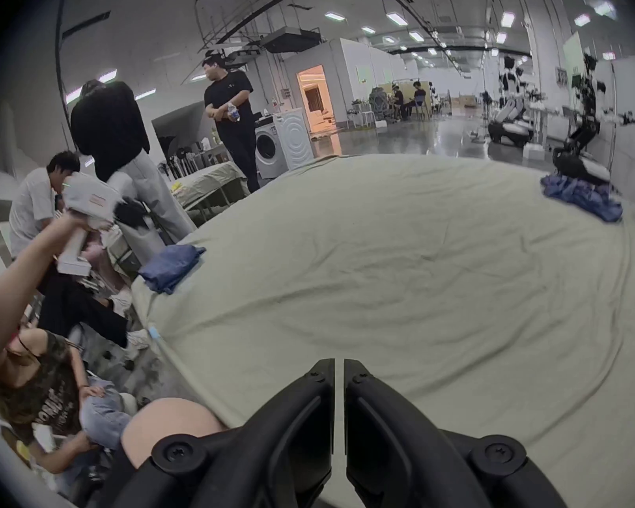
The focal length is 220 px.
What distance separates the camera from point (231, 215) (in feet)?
2.796

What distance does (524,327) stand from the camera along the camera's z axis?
8.07 inches

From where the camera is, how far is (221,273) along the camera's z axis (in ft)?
1.667

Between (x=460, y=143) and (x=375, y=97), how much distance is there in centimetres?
370.9

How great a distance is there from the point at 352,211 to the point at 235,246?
33.2 centimetres

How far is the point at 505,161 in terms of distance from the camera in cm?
197.8

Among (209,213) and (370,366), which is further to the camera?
(209,213)

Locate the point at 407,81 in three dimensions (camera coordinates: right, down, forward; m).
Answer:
(2.489, -5.181, 5.043)

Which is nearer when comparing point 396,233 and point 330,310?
point 330,310

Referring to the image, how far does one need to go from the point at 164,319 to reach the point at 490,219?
2.567 feet

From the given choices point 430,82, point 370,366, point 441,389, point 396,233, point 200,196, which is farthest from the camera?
point 430,82

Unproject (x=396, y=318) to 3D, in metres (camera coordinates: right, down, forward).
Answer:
(0.109, 0.090, 0.290)

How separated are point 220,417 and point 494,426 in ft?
1.070

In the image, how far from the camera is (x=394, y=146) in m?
3.271

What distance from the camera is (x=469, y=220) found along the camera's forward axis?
0.431 metres

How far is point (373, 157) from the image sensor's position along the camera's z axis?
1.027m

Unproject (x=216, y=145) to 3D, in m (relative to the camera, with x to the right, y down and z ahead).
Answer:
(-1.533, -1.625, 2.936)

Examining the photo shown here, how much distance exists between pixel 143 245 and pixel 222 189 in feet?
3.153

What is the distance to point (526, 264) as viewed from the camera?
0.284 m

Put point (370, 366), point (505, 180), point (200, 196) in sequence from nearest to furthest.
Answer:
point (370, 366)
point (505, 180)
point (200, 196)

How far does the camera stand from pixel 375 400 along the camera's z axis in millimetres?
67

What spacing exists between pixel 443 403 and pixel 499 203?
0.543 metres

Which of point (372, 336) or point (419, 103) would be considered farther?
point (419, 103)
